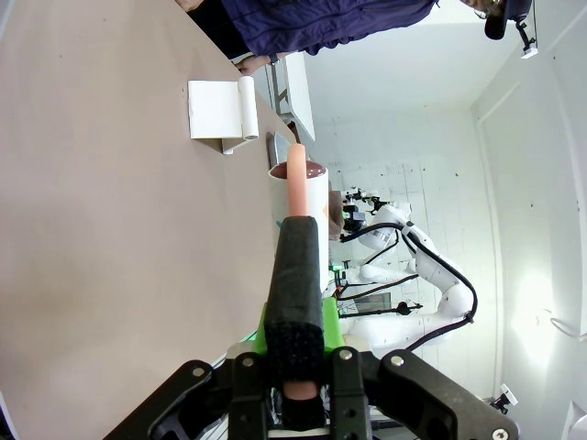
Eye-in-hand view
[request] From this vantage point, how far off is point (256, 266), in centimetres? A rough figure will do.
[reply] 72 cm
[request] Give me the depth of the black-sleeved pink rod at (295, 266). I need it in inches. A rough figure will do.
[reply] 5 in
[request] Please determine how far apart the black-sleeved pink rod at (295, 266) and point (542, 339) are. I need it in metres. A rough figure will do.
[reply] 3.12 m
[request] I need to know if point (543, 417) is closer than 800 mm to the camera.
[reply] no
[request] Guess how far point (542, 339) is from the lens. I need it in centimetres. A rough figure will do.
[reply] 224 cm
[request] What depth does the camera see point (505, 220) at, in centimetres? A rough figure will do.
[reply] 306 cm
